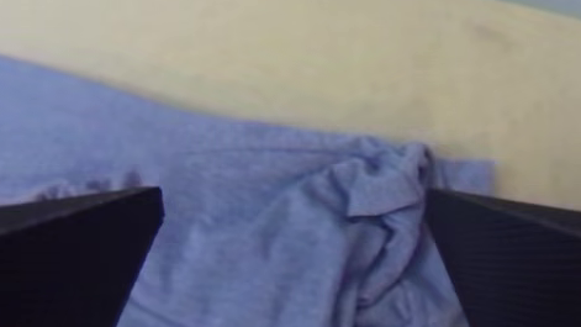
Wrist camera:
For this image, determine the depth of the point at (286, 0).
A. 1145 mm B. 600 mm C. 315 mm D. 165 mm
C
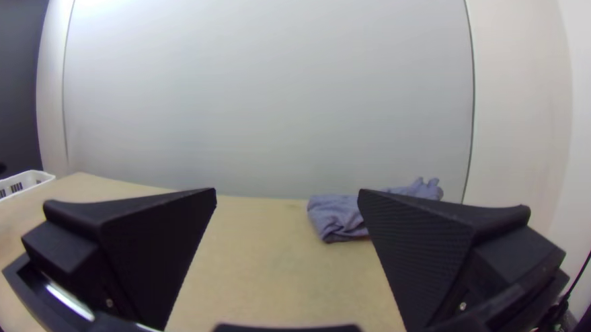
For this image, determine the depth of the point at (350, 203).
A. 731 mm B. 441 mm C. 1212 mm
B
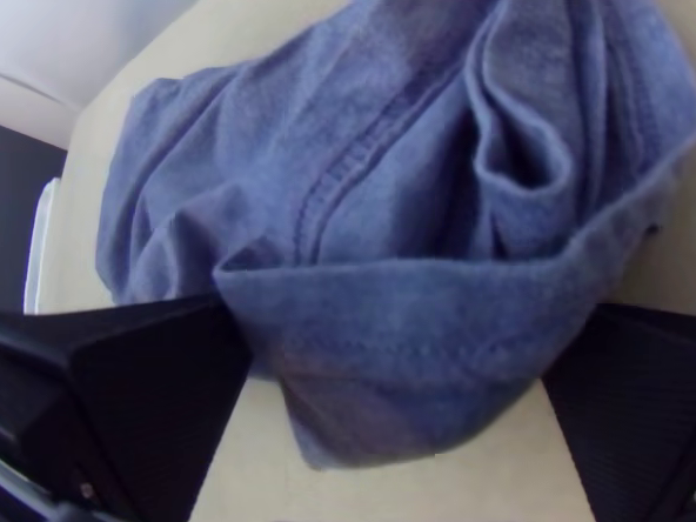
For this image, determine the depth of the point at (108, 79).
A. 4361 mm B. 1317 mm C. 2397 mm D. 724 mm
D
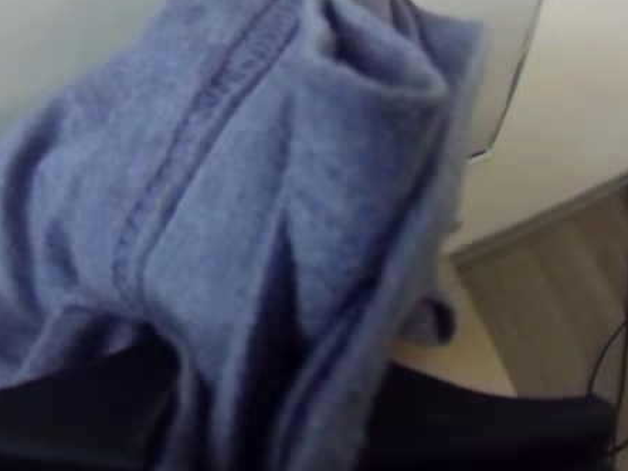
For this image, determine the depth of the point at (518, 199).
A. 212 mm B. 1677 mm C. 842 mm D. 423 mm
C
